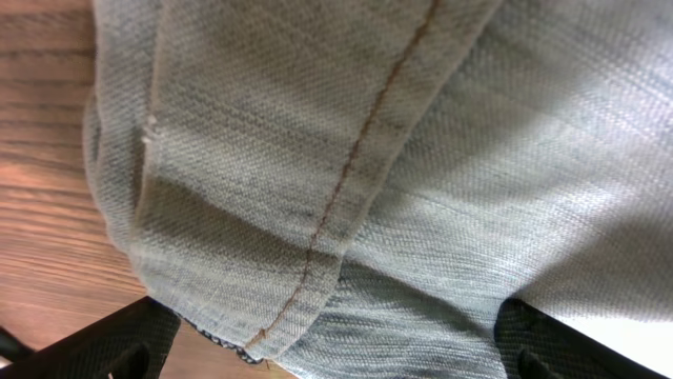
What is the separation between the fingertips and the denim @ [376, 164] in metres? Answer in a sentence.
Distance from the claw tips to the denim @ [376, 164] is estimated at 0.050 m.
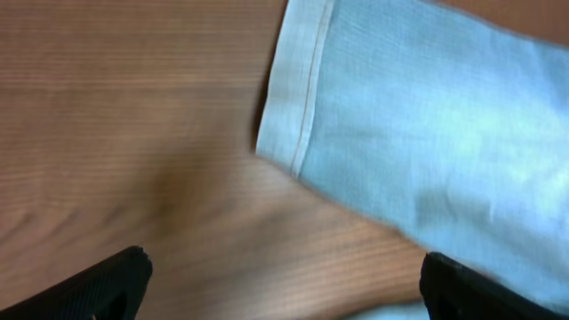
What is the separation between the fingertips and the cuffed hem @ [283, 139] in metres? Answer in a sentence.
Distance from the claw tips to the cuffed hem @ [283, 139] is estimated at 0.147 m.
